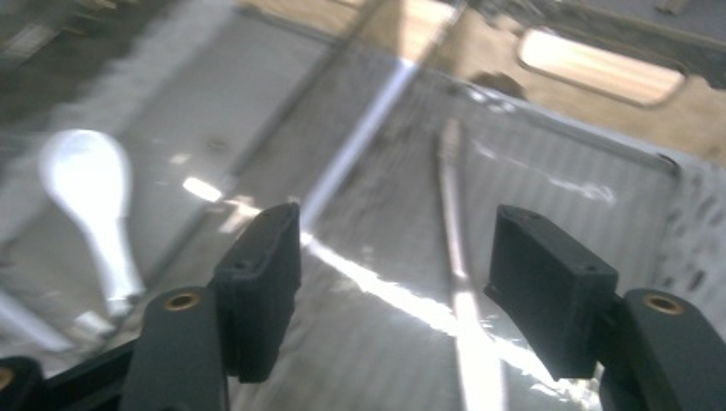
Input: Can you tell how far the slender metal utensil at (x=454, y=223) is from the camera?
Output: approx. 22 cm
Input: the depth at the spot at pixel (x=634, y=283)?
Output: approx. 20 cm
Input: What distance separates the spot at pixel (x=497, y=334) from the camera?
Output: approx. 19 cm
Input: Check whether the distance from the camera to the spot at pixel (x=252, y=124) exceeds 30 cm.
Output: nope
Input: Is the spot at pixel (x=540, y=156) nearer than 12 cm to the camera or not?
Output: nope
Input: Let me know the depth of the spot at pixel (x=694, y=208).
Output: approx. 19 cm
